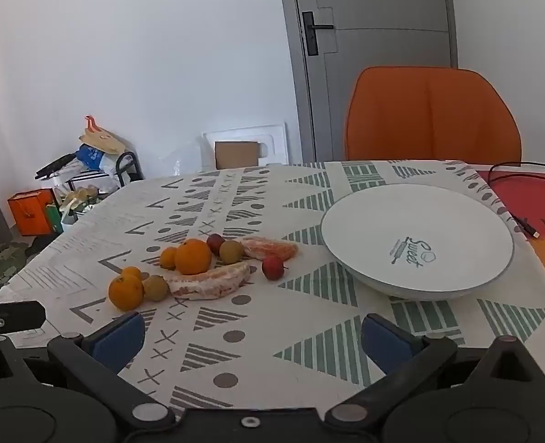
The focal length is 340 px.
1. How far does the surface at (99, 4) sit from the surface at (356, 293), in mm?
I'd say 2055 mm.
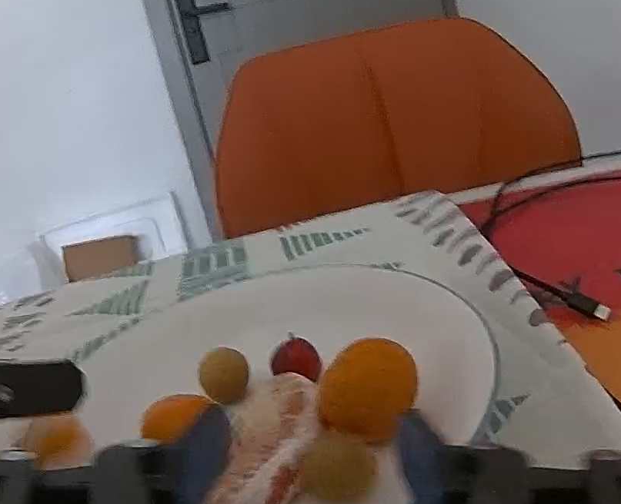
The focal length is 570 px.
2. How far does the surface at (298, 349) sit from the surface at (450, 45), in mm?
I'd say 599 mm.
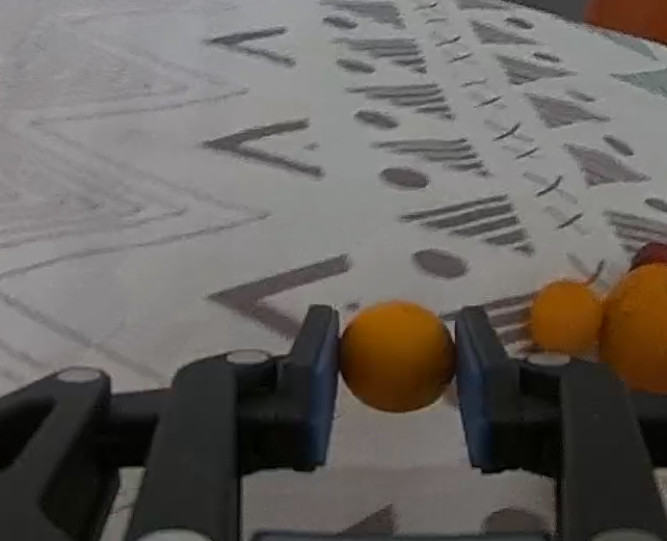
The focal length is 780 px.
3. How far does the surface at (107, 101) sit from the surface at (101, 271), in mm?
I'd say 93 mm.
